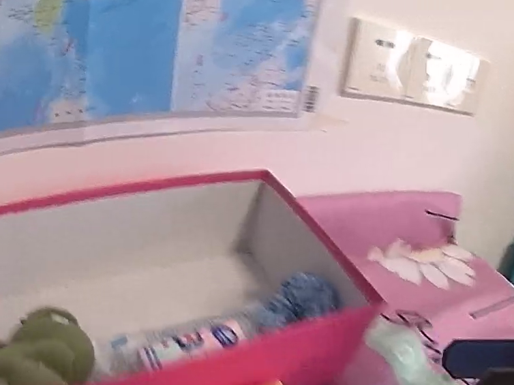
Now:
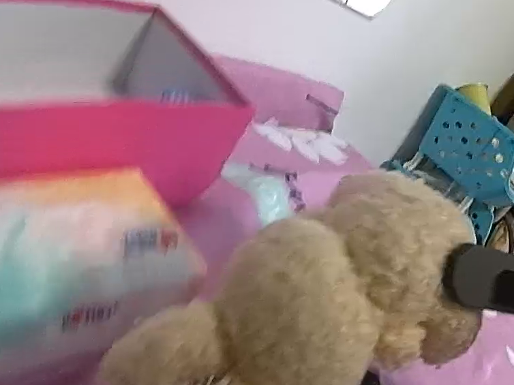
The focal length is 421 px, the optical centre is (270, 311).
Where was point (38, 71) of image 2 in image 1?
[161, 253]
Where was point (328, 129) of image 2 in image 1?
[451, 237]
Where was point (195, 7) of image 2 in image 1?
[300, 153]
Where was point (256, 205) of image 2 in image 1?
[393, 369]
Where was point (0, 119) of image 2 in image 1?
[145, 383]
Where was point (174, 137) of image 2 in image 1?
[310, 350]
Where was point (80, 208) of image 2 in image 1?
out of view
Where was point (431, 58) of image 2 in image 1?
out of view
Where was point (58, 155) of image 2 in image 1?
out of view
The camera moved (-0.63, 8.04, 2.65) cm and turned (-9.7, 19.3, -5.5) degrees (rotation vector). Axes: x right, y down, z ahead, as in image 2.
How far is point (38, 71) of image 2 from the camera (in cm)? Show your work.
In image 1: (161, 253)
Lens distortion: too large to triangulate
Estimated depth ~ 27.7 cm
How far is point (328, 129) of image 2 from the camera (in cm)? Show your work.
In image 1: (451, 237)
Lens distortion: too large to triangulate
Estimated depth ~ 62.2 cm
